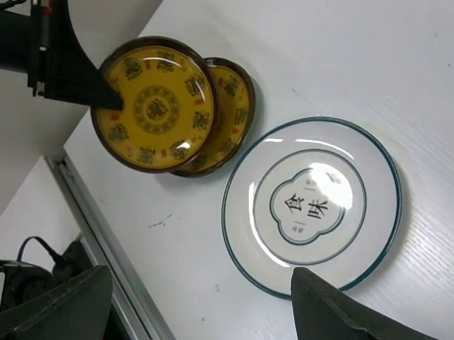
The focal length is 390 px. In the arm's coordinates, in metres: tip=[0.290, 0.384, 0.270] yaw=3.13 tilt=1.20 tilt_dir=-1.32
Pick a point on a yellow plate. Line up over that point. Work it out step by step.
Yellow plate: pixel (163, 81)
Where the gripper would land: (363, 303)
Gap right in the image ~ -0.179 m
Gap up in the image ~ 0.249 m
Image right, in the arm's axes = (cos(yaw), sin(yaw)) = (cos(3.13), sin(3.13)) = (-1.000, 0.012)
Image up, in the arm's axes = (-sin(yaw), cos(yaw)) = (-0.012, -1.000)
Move = gap right * image right + gap up * image up = -0.179 * (-1.000, 0.012) + 0.249 * (-0.012, -1.000) = (0.176, -0.251) m
Goal = tip + move = (0.290, 0.384) + (0.176, -0.251) = (0.466, 0.133) m
Length of the move = sqrt(0.176**2 + (-0.251)**2) = 0.307 m
Already lined up (within 0.02 m)? 0.307 >= 0.02, so no
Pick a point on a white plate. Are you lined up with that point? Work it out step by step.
White plate: pixel (312, 196)
Where the gripper would land: (363, 303)
Gap right in the image ~ -0.037 m
Gap up in the image ~ 0.104 m
Image right, in the arm's axes = (cos(yaw), sin(yaw)) = (cos(3.13), sin(3.13)) = (-1.000, 0.012)
Image up, in the arm's axes = (-sin(yaw), cos(yaw)) = (-0.012, -1.000)
Move = gap right * image right + gap up * image up = -0.037 * (-1.000, 0.012) + 0.104 * (-0.012, -1.000) = (0.036, -0.104) m
Goal = tip + move = (0.290, 0.384) + (0.036, -0.104) = (0.326, 0.280) m
Length of the move = sqrt(0.036**2 + (-0.104)**2) = 0.110 m
Lined up (within 0.02 m)? 0.110 >= 0.02, so no
